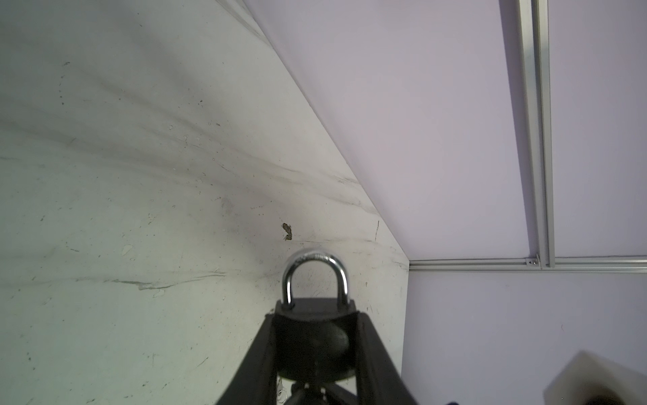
Q1. What's the grasp width for the dark padlock @ (315, 324)? (in centimeters)
A1. 3.1 centimeters

Q2. Checking: how far is the silver shackle @ (329, 258) from the dark padlock @ (315, 324)? (in centimeters)
A2. 2.3 centimeters

